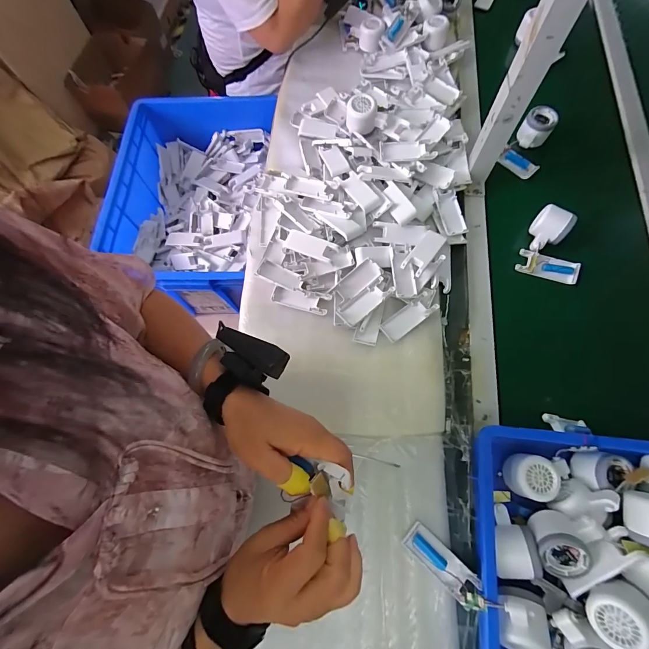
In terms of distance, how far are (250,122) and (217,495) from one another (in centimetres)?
91.4

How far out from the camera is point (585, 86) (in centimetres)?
78.2

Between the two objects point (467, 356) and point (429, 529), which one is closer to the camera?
point (429, 529)

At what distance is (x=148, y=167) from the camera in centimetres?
91.9

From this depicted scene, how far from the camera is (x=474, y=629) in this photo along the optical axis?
1.441 feet

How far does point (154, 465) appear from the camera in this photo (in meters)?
0.25

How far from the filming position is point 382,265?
59.2 cm

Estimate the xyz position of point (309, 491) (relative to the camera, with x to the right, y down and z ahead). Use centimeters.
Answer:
(-1.3, 14.1, 28.0)

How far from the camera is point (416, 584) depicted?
1.492ft

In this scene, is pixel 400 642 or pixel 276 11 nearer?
pixel 400 642

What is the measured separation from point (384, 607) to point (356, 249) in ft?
1.76

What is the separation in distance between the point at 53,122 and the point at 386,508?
188.5cm

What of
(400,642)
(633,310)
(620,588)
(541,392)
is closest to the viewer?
(620,588)

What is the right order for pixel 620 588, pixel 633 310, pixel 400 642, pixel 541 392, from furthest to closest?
pixel 541 392
pixel 633 310
pixel 400 642
pixel 620 588

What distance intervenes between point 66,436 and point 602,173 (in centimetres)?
91.9

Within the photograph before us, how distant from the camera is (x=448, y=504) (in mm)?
490

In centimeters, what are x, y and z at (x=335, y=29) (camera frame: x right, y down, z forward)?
(2.8, -75.4, 84.4)

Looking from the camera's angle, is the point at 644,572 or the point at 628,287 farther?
the point at 628,287

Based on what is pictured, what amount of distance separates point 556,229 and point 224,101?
0.83 metres

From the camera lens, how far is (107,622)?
21.1cm

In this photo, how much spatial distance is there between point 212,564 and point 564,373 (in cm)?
76.1

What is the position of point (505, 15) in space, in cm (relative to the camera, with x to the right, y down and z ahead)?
(45.2, -77.2, 82.6)

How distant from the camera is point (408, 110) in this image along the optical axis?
0.69 metres
